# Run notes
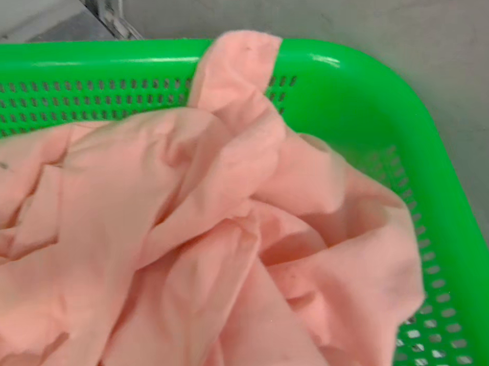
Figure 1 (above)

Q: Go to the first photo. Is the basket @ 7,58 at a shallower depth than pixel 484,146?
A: yes
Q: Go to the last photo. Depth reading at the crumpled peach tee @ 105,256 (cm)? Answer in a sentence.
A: It's 17.8 centimetres away.
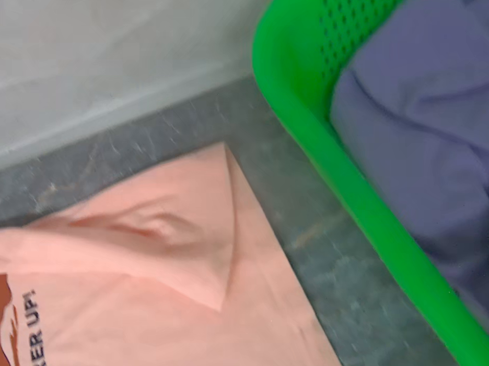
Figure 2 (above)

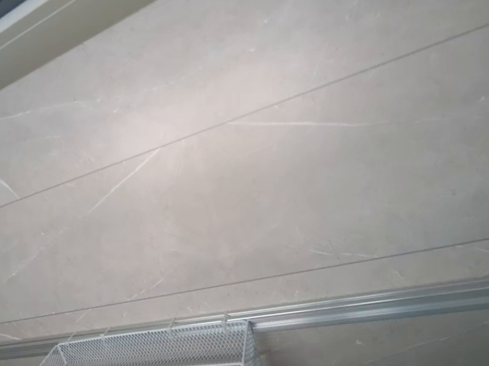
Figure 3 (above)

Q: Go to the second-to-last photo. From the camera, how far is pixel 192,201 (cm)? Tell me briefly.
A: Roughly 31.2 centimetres from the viewpoint.
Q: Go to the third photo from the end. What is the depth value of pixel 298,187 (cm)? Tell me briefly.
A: About 21.3 centimetres.
